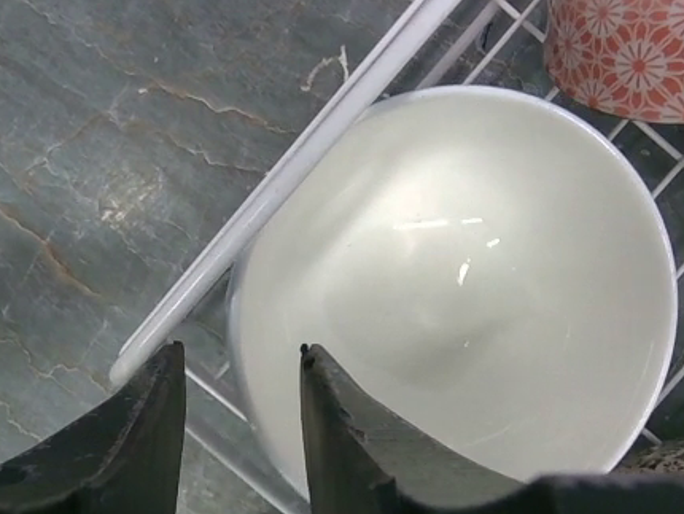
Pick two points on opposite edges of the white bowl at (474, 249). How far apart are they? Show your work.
Actual size ≈ 11.5 cm
Edges: (231, 302), (672, 270)
Size in the image = √((672 − 231)² + (302 − 270)²) = 442 px
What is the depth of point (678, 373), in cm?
26.9
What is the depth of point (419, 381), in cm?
19.6
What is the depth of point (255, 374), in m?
0.159
